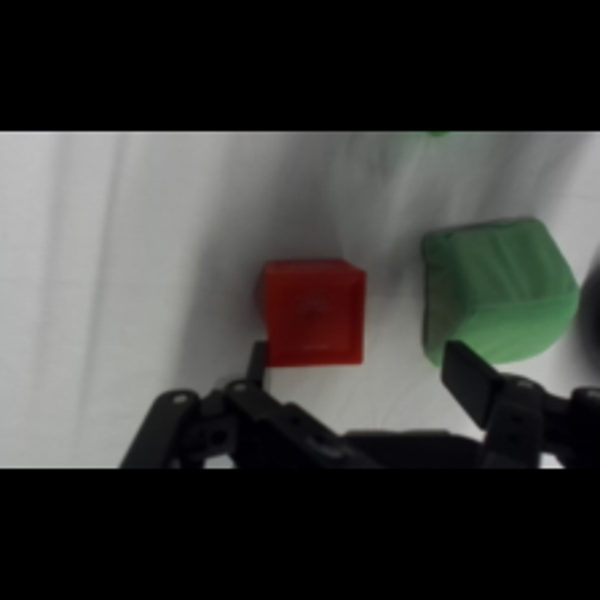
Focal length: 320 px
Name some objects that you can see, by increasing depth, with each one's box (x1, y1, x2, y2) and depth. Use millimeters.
1. red plastic cube: [265, 260, 367, 367], 177 mm
2. green object: [423, 220, 579, 367], 192 mm

